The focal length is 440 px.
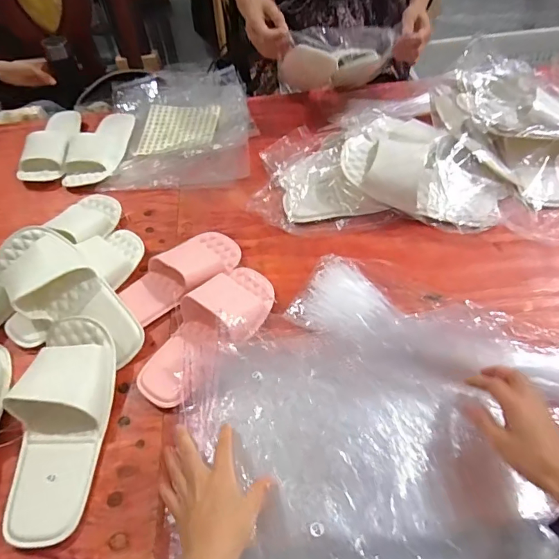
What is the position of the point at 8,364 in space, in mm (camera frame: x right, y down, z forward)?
(-378, 119, 619)

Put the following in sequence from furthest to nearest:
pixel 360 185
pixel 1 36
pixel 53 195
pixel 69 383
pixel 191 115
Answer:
pixel 1 36
pixel 191 115
pixel 53 195
pixel 360 185
pixel 69 383

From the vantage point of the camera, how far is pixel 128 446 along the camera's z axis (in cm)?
54.4

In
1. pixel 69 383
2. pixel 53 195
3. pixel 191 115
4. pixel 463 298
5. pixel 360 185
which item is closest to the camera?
pixel 69 383

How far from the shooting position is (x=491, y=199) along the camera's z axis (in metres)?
0.73

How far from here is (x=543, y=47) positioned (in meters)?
1.55

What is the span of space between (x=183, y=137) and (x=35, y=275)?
0.44m

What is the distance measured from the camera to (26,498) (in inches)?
19.78

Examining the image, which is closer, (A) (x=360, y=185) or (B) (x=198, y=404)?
(B) (x=198, y=404)

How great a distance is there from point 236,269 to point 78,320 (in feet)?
0.77

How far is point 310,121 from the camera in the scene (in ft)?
3.06

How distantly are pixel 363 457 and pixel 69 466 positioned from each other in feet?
1.14

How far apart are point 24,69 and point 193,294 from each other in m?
0.83

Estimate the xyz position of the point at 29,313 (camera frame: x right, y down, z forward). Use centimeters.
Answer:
(-34.8, 4.7, 61.8)

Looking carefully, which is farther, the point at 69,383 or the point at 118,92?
the point at 118,92

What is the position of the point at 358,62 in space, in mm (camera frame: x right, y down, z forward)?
(156, -430, 881)

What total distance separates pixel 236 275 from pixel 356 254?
0.20 meters

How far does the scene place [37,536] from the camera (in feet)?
1.58

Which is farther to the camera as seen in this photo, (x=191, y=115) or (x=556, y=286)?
(x=191, y=115)

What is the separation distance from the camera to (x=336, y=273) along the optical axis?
0.67m

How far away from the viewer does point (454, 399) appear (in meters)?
0.54

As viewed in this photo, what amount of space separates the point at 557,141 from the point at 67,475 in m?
0.91

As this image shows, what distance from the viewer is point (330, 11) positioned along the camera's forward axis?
1.03 m
